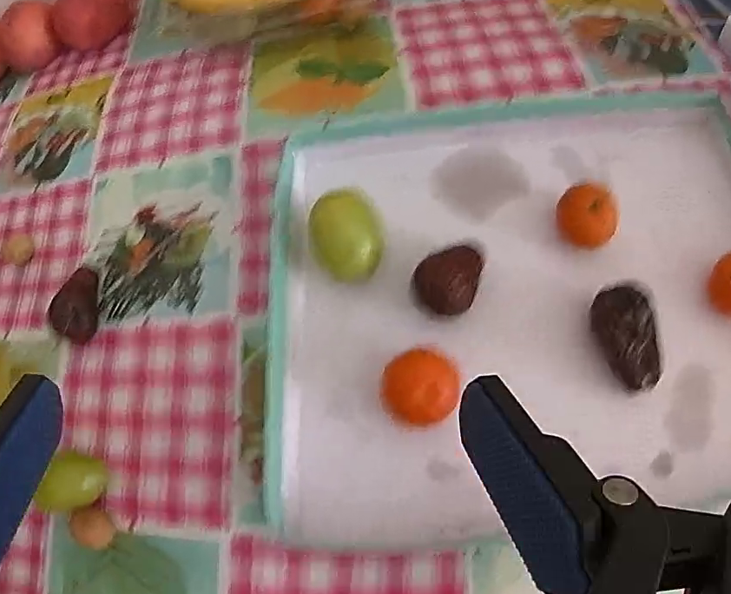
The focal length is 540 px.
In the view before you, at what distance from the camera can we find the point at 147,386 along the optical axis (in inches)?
11.83

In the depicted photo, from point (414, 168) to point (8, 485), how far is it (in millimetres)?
286

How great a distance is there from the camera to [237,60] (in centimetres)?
38.8

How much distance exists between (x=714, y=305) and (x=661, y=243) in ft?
0.162

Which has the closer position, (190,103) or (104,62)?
(190,103)

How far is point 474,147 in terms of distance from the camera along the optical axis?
1.047ft

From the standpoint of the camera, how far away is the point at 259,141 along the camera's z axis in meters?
0.347

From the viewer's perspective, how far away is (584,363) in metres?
0.267

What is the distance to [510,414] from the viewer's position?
100 millimetres

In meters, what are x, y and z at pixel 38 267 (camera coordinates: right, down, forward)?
(-0.243, -0.017, 0.345)

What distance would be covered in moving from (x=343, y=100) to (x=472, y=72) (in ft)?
0.305

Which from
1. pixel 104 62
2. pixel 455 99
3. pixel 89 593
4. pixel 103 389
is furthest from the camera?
pixel 104 62

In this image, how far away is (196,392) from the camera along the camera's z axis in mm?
296

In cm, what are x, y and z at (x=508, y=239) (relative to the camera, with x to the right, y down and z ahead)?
(8.2, -3.1, 29.6)

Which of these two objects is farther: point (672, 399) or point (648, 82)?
point (648, 82)

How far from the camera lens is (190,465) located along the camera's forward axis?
11.02 inches

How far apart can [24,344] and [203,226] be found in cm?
15.9

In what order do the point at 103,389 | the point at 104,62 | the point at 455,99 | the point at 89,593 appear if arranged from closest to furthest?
the point at 89,593
the point at 103,389
the point at 455,99
the point at 104,62

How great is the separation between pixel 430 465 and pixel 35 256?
12.49 inches

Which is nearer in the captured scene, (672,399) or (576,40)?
(672,399)

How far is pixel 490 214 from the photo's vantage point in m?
0.303

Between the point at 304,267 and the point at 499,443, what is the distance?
22.3cm

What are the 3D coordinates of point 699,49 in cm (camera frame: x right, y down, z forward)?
(26.8, -17.3, 31.9)
